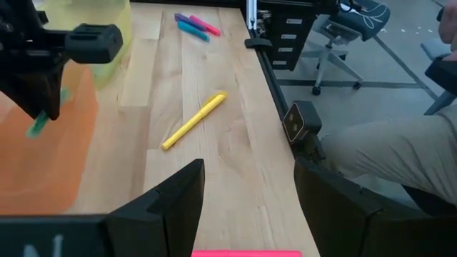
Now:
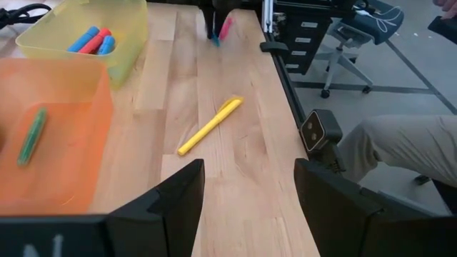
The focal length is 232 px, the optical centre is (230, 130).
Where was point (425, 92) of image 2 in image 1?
[414, 87]
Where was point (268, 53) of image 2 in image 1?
[253, 50]
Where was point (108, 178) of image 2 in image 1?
[92, 174]
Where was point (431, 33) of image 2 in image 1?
[419, 30]
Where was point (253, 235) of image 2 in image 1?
[235, 224]
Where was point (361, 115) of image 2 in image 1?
[352, 111]
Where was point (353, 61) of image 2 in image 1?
[343, 58]
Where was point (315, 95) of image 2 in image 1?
[307, 92]
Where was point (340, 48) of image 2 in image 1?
[329, 46]
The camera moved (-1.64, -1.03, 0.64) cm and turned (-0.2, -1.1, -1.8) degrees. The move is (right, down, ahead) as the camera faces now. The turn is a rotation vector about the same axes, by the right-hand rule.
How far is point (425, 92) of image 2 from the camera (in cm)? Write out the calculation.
Match in image 1: (414, 87)
Lens distortion: small
With the camera's turn undone = (414, 87) rotated by (0.2, 1.1, 1.8) degrees = (423, 91)
Shift in x = 423 - 425 = -2 px, too small to triangulate
Estimated depth ≈ 193.9 cm
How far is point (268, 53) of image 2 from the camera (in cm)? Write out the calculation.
Match in image 1: (253, 50)
Lens distortion: small
With the camera's turn undone = (253, 50) rotated by (0.2, 1.1, 1.8) degrees = (260, 50)
Shift in x = 260 - 268 = -8 px, too small to triangulate
Estimated depth ≈ 47.2 cm
